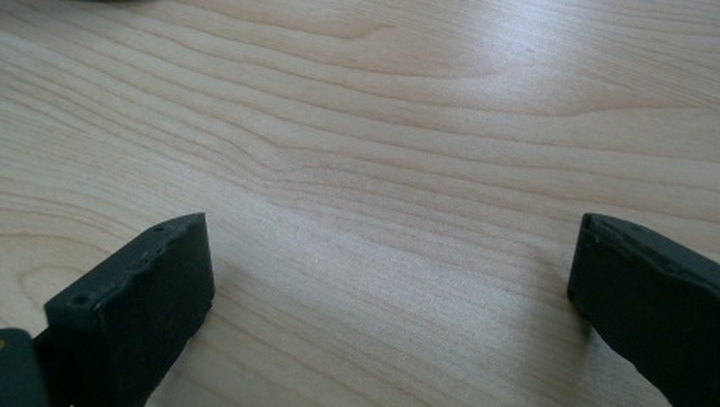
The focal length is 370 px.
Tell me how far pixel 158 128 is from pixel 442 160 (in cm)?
9.2

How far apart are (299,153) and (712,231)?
0.12 meters

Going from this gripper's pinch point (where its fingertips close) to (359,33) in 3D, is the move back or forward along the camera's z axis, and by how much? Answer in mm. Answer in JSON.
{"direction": "forward", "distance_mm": 28}

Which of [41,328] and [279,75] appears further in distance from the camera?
[279,75]

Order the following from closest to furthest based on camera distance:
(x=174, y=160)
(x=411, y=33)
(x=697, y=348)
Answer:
(x=697, y=348) < (x=174, y=160) < (x=411, y=33)

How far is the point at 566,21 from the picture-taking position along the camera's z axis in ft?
0.47

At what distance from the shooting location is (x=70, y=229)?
4.11 inches

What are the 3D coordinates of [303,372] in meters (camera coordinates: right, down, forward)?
(-0.013, 0.040, 0.088)

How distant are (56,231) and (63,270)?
13mm

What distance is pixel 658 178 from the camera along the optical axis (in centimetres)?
11.1

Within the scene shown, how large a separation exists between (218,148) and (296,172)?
1.06 inches

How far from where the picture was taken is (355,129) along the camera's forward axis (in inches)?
4.71

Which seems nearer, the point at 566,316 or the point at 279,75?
the point at 566,316

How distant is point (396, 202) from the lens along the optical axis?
0.354 feet

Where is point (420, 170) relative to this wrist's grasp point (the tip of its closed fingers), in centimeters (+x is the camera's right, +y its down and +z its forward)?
(1.0, -1.7, 0.1)

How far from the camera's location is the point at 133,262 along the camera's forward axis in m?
0.06

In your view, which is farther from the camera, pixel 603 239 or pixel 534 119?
pixel 534 119

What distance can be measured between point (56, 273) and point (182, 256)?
55mm

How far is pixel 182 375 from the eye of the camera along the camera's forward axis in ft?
0.29

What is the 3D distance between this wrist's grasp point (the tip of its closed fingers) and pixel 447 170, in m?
0.03

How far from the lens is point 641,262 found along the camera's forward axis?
0.214ft

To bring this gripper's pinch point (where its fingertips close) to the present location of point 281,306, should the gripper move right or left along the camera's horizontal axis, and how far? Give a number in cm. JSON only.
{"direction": "left", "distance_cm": 2.9}

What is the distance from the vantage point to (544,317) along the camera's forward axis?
0.306ft

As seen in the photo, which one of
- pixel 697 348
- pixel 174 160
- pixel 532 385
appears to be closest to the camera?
pixel 697 348

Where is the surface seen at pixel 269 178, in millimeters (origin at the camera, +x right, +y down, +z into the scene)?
(-27, -7, 112)

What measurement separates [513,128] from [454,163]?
0.083 feet

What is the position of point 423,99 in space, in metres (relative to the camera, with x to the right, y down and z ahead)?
(0.022, -0.035, 0.126)
